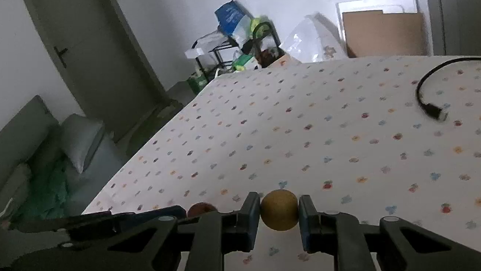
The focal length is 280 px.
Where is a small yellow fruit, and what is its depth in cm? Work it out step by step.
Pixel: (280, 203)
Edges: (279, 189), (279, 230)
Size in pixels = 230 − 189 = 41 px
Physical size ≈ 2.0 cm
Distance = focal length × physical size / size in pixels = 280 × 2.0 / 41 = 13.7 cm
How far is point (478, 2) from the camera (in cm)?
103.3
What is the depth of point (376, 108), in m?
0.261
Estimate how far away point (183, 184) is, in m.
0.274
